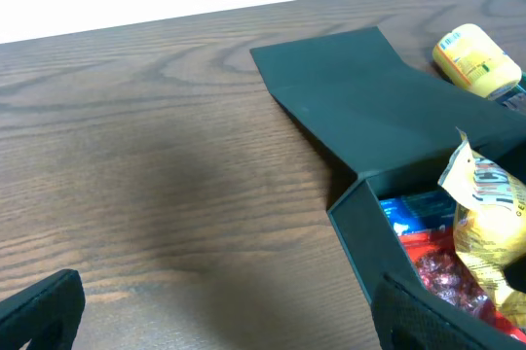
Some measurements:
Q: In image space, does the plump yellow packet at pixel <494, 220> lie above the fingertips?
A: Yes.
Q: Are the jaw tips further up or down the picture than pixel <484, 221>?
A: The jaw tips are further down in the picture.
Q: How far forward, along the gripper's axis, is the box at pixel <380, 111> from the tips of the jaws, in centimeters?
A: Something like 26.0cm.
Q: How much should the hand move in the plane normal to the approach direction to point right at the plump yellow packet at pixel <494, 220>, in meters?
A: The in-plane displacement from the gripper axis to the plump yellow packet at pixel <494, 220> amounts to 0.192m right and 0.054m down.
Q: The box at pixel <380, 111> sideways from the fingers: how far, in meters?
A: Just about 0.165m right.
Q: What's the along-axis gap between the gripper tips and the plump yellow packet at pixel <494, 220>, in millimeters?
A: Something like 116mm.
